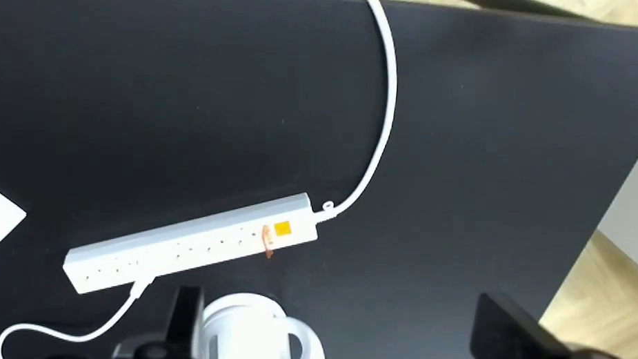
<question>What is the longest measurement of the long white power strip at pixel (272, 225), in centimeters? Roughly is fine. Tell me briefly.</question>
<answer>Around 32 centimeters long.</answer>
